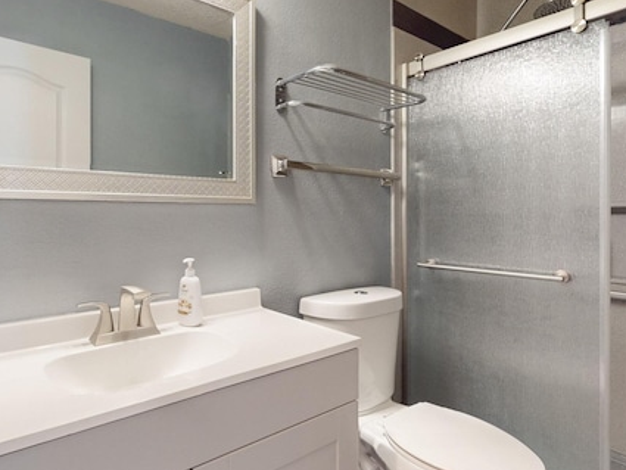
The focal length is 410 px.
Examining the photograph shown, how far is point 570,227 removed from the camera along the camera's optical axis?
1.30m

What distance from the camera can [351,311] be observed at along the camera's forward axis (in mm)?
1399

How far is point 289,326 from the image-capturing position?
45.9 inches

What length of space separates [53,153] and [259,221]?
594mm

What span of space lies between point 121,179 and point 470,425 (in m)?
1.24

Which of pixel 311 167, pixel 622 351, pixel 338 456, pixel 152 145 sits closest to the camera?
pixel 338 456

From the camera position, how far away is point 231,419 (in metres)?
0.82

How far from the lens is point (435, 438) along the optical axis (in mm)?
1185

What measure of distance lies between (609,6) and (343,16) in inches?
35.7

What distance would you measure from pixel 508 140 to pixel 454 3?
106 cm

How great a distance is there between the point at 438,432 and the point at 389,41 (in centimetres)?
154

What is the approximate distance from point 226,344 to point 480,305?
103 centimetres

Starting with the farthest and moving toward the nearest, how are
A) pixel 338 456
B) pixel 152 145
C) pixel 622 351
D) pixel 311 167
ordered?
pixel 622 351
pixel 311 167
pixel 152 145
pixel 338 456

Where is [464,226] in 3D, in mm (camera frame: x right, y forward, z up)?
(618, 1626, 38)

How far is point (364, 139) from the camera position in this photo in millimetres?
1691

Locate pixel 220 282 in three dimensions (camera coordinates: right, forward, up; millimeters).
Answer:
(-285, 1308, -143)

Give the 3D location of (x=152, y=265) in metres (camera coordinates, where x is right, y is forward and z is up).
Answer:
(-0.44, 1.18, -0.08)

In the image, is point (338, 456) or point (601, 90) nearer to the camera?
point (338, 456)

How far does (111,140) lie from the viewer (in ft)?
3.69

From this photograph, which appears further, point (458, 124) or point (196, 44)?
point (458, 124)

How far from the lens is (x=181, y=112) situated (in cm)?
124

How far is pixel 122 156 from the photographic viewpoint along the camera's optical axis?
1140 millimetres

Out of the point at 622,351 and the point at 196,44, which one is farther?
the point at 622,351
